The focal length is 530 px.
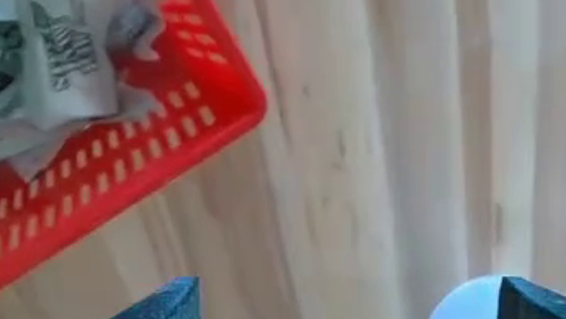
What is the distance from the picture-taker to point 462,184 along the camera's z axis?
0.283 m

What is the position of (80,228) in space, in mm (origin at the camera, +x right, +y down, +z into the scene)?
(-64, 22, 172)

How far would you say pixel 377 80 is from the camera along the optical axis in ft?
0.811

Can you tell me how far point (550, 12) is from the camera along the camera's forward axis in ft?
0.850

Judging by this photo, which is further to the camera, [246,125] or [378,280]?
[378,280]

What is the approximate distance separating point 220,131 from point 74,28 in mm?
54

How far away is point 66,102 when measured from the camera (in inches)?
7.09

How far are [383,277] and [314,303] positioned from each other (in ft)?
0.135

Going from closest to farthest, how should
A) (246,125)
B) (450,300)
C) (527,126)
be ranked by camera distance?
(246,125) < (527,126) < (450,300)

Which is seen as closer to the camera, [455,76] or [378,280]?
[455,76]

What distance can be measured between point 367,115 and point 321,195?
0.044 meters

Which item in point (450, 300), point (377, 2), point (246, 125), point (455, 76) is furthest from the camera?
point (450, 300)

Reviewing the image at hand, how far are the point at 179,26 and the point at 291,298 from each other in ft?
0.504

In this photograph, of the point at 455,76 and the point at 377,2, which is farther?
the point at 455,76

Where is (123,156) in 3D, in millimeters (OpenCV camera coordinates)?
(-55, -1, 190)

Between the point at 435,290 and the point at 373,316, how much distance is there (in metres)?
0.040

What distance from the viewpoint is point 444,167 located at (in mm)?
275

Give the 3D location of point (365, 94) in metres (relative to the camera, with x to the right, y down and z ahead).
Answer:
(0.039, -0.030, 0.248)

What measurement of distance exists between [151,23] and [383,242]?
0.164 m

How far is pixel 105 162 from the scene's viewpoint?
192mm

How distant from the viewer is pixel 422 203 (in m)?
0.280

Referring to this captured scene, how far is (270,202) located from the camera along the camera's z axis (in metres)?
0.254

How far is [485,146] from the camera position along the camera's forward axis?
27.7 centimetres
